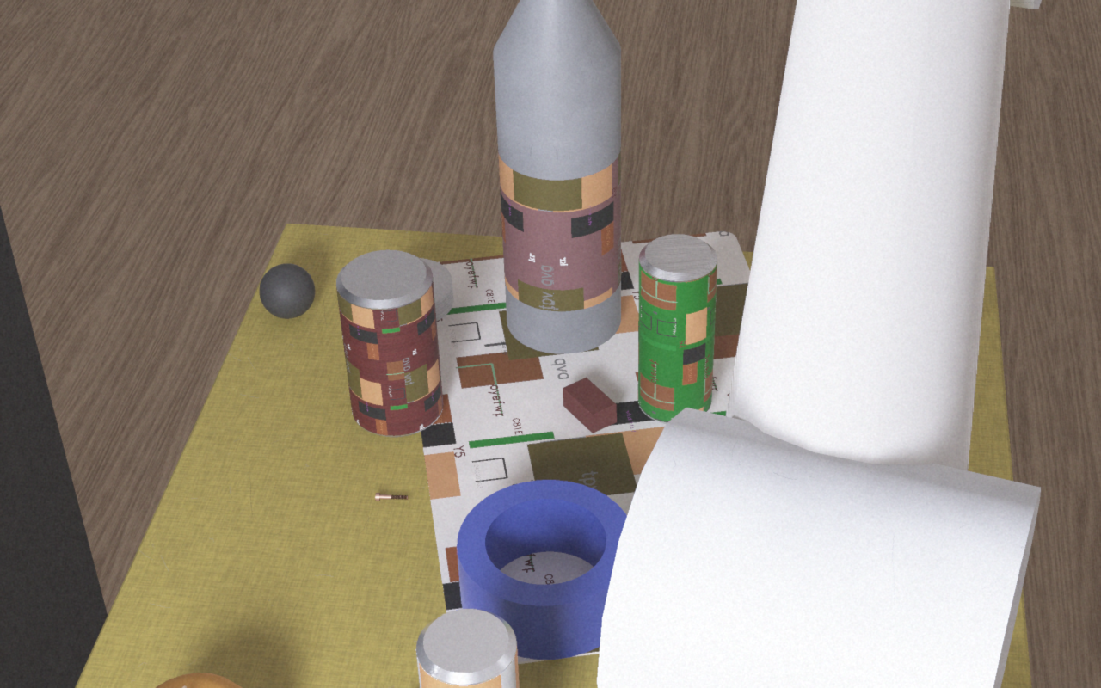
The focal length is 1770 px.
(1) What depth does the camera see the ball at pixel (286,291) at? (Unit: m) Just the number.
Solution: 1.35
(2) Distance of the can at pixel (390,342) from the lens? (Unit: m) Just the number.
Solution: 1.20
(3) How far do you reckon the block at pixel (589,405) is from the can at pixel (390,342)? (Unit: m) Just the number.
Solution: 0.15
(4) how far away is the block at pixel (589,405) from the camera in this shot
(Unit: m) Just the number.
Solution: 1.26
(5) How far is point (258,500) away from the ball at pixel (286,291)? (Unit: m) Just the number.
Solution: 0.20
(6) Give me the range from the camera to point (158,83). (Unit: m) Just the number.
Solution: 3.56
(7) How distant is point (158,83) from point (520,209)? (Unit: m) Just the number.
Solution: 2.46
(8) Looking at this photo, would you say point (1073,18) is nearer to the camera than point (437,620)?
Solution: Nope.
